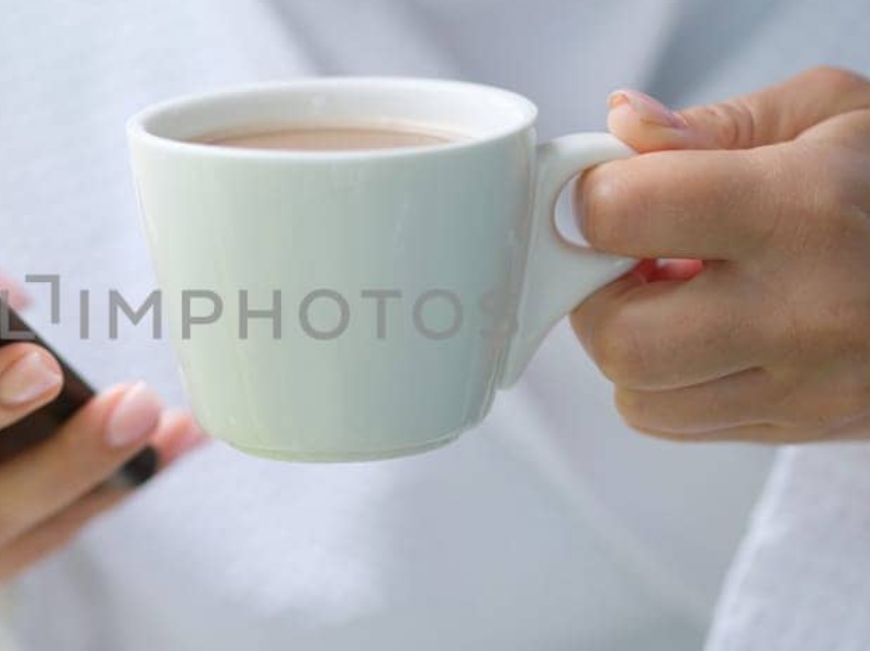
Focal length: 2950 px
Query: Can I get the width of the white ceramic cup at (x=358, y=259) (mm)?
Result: 78 mm
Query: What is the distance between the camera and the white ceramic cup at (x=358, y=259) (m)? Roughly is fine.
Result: 0.59 m
